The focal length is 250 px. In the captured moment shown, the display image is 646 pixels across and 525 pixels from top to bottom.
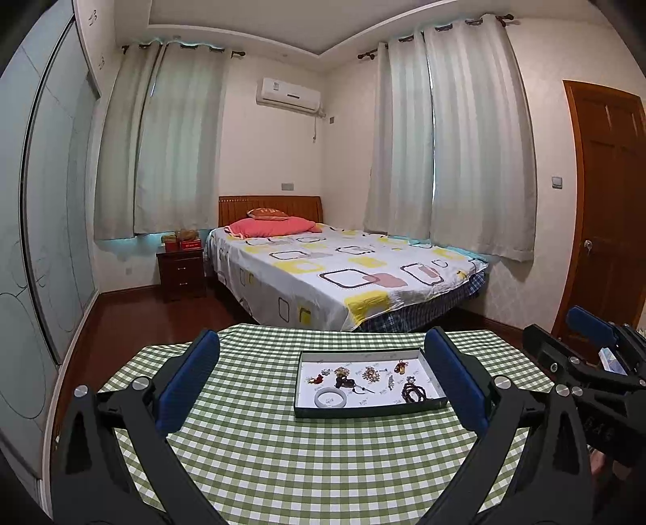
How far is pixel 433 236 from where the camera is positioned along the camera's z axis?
6.570 ft

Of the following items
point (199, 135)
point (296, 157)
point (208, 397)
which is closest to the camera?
point (208, 397)

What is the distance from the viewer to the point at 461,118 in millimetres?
1540

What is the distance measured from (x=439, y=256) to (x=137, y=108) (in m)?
3.016

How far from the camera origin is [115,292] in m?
1.897

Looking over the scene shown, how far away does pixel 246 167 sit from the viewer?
8.550ft

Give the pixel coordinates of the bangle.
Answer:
(330,398)

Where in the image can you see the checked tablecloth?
[282, 464]

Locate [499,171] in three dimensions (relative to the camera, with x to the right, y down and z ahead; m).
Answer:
(1.295, -0.655, 1.406)

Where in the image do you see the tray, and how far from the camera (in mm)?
(370,411), 421 mm

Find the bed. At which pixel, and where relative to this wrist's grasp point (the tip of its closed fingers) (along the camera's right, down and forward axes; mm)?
[343,275], offset (94, 30, 1011)

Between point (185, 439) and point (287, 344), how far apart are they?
1.444 feet

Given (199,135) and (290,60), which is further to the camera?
(290,60)

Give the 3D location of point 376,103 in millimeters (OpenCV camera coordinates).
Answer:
(543, -1615, 2157)

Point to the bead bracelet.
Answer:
[412, 393]

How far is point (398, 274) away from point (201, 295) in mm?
1849

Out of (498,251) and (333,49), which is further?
(333,49)

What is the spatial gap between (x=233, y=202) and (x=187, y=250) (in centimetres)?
78.0

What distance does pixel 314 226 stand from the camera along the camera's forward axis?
2646 mm

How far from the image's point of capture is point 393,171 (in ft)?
7.025

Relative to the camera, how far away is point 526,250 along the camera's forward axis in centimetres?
134.1

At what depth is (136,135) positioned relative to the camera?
165.3 cm
